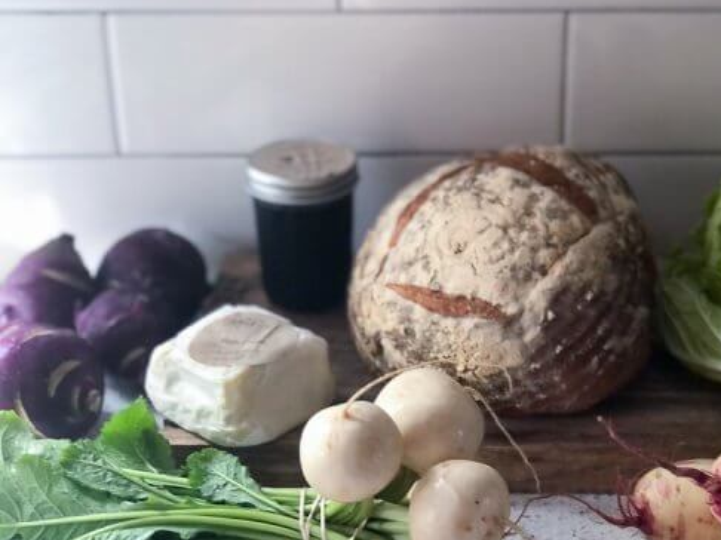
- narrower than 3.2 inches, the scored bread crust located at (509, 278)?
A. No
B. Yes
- A. No
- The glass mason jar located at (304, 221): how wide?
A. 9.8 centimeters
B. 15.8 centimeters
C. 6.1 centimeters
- C. 6.1 centimeters
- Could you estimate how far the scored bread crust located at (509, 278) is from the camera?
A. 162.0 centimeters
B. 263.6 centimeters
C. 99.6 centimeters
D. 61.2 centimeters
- C. 99.6 centimeters
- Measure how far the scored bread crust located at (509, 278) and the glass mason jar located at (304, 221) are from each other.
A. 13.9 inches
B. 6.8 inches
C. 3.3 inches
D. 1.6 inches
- B. 6.8 inches
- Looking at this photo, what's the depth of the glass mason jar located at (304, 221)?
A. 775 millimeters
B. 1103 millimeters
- B. 1103 millimeters
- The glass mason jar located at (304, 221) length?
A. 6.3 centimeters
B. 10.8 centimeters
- B. 10.8 centimeters
